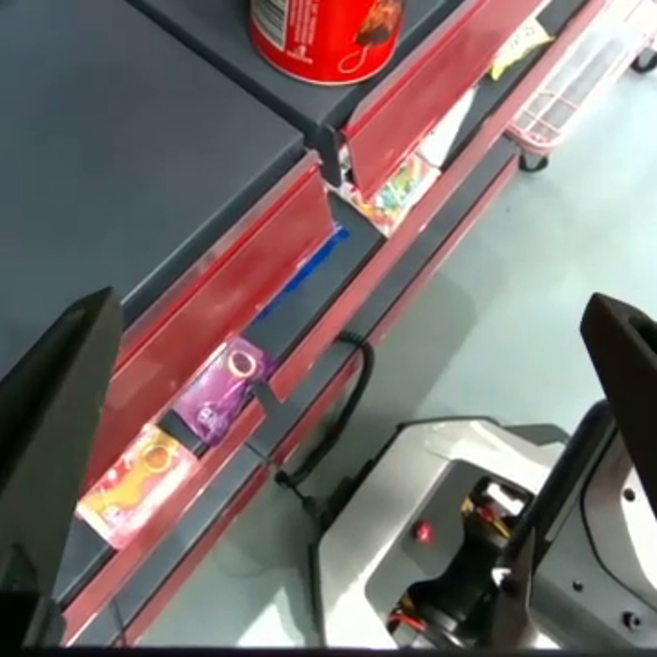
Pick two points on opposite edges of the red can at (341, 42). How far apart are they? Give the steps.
Physical span ≈ 6.0 cm
Opposite edges: (254, 42), (395, 42)
Apparent span = 395 - 254 = 141 px
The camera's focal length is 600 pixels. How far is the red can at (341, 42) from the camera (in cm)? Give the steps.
Depth = focal length · physical span / apparent span = 600 · 6.0 / 141 = 25.5 cm
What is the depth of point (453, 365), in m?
1.250
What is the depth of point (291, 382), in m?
0.671
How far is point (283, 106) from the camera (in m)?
0.256
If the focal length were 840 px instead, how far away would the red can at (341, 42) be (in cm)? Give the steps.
Depth = focal length · physical span / apparent span = 840 · 6.0 / 141 = 35.7 cm
